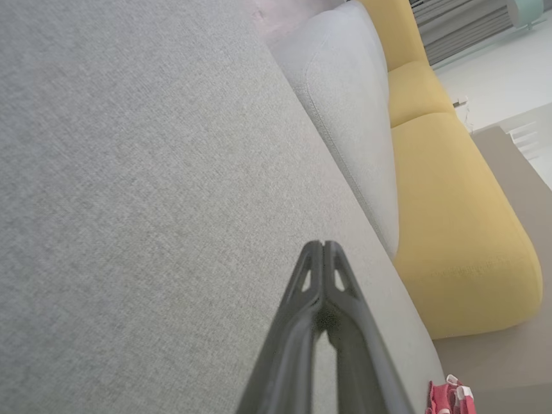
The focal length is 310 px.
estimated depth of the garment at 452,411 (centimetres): 42.8
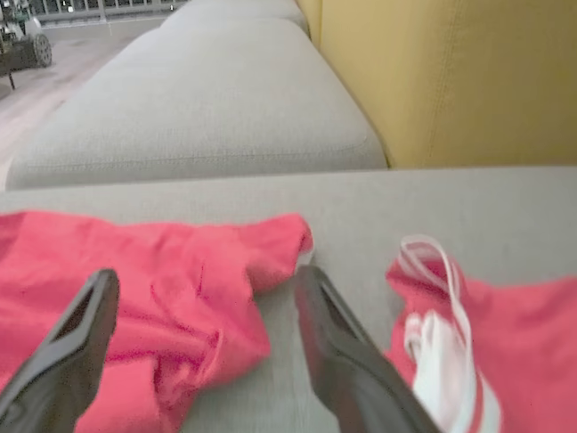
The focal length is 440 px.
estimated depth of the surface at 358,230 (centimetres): 34.3
